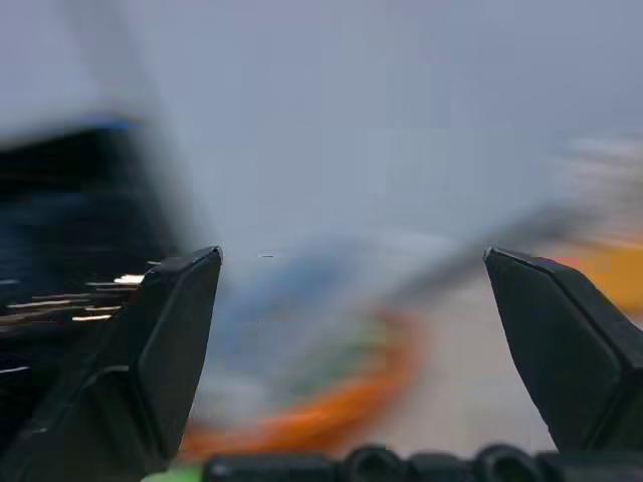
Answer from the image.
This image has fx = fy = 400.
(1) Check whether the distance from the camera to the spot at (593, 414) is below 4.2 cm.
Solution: no
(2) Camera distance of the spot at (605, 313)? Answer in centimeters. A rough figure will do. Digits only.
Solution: 7
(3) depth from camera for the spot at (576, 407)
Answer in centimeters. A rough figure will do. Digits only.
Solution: 7
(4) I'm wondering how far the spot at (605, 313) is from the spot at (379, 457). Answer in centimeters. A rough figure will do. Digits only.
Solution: 5
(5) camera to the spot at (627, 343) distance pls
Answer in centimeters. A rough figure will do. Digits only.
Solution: 6
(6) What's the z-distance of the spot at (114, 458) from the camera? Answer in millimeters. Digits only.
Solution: 62
